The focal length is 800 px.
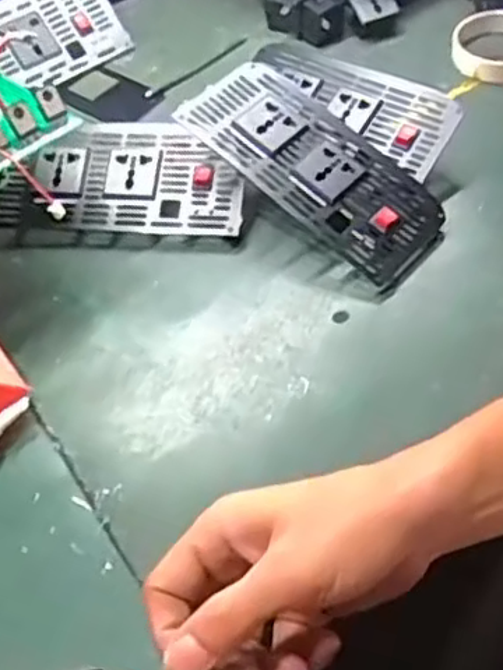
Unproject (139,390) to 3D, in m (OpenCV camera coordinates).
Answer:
(-0.070, 0.036, 0.514)

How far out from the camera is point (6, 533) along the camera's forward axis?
0.46 meters

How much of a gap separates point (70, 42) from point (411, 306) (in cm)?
42.3

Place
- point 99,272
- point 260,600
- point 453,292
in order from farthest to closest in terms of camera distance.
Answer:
point 99,272 > point 453,292 > point 260,600

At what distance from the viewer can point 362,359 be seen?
50.5 cm

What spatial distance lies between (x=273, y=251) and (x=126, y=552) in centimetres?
24.1

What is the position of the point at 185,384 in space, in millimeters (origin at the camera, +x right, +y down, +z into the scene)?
(-41, 32, 513)

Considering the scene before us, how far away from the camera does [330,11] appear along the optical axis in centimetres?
73.1

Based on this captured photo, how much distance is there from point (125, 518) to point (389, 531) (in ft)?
0.62

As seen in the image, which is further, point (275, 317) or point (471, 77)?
point (471, 77)

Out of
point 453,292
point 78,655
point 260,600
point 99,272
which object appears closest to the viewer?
point 260,600

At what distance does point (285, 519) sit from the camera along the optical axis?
1.038 feet

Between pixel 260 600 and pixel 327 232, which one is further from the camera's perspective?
pixel 327 232

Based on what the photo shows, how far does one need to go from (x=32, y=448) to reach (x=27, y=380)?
4.9 cm

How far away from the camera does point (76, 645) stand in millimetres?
410

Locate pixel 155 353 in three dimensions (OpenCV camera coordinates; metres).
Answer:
(-0.061, 0.013, 0.531)

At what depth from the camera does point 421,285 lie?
536 mm

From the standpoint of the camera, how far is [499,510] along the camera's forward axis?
1.158ft

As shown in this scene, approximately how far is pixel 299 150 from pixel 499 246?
0.514 ft

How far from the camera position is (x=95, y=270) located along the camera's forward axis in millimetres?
589

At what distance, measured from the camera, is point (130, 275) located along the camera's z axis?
58.2 cm

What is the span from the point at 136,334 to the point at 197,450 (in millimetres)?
104

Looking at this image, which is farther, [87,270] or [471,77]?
[471,77]
